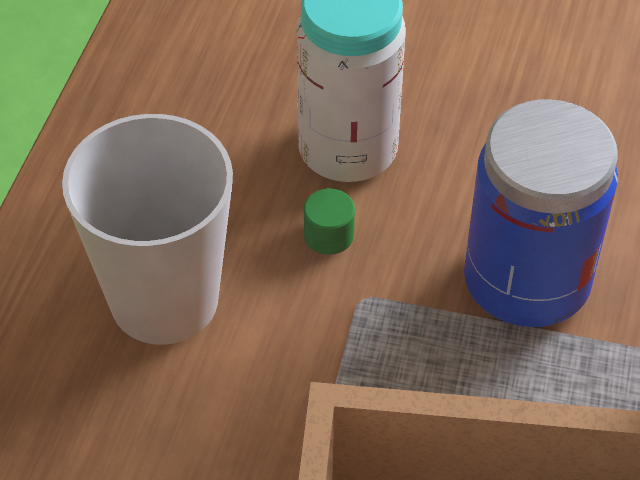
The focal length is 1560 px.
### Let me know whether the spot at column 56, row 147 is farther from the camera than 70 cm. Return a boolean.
True

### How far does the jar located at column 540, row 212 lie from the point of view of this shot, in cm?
78.5 cm.

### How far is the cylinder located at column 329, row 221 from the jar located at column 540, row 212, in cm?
14.1 cm.

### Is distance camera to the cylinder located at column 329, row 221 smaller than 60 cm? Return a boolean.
False

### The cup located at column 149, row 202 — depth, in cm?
86.0 cm.

